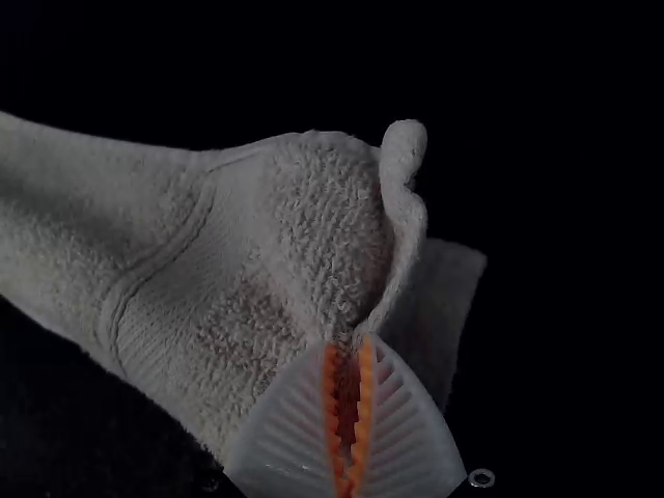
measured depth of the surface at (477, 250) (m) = 0.176
